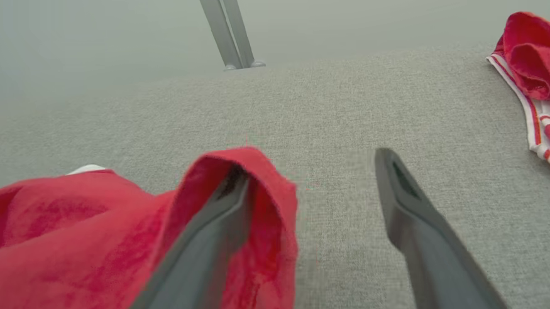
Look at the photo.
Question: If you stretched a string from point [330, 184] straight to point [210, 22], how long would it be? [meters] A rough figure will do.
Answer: Roughly 0.59 meters in a straight line.

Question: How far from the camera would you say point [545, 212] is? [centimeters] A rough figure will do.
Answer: Estimated at 17 centimeters.

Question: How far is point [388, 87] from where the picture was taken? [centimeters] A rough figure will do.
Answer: About 30 centimeters from the camera.

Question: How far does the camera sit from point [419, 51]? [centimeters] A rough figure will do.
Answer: Looks like 36 centimeters.

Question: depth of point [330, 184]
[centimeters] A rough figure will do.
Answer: 22 centimeters from the camera.

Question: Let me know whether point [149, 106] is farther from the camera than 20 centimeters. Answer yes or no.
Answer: yes

